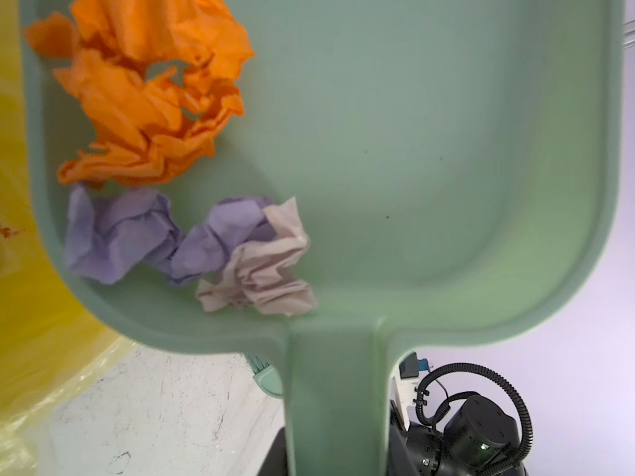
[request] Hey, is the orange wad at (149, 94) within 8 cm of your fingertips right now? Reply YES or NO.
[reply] NO
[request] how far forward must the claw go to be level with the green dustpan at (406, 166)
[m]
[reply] That'd be 0.04 m.
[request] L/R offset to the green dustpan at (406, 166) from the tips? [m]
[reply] About 0.02 m right.
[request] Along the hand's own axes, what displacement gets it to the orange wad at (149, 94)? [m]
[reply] You'd move 0.04 m left, 0.09 m up and 0.02 m forward.
